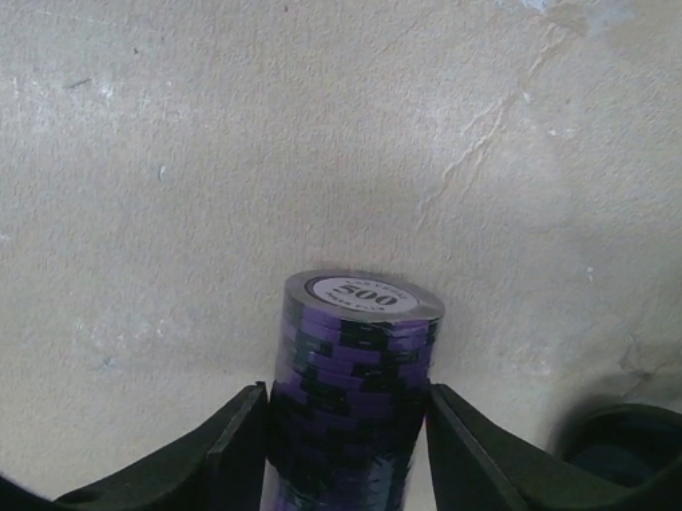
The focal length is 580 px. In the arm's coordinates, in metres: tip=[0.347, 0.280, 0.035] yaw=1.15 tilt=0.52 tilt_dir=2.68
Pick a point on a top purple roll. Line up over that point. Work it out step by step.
Top purple roll: pixel (340, 296)
Spot straight below the gripper: (347, 393)
Offset right in the picture ≈ -0.001 m
Offset up in the picture ≈ 0.027 m
Picture right, in the arm's axes = (cos(yaw), sin(yaw)) = (cos(1.15), sin(1.15)) = (0.408, 0.913)
Picture up, in the arm's axes = (-sin(yaw), cos(yaw)) = (-0.913, 0.408)
Move = offset right × picture right + offset up × picture up = -0.001 × (0.408, 0.913) + 0.027 × (-0.913, 0.408) = (-0.025, 0.010) m
Target = tip + move = (0.347, 0.280) + (-0.025, 0.010) = (0.322, 0.290) m
Length of the move = √((-0.025)² + 0.010²) = 0.027 m
Already lined up (within 0.02 m)? 0.027 ≥ 0.02, so no
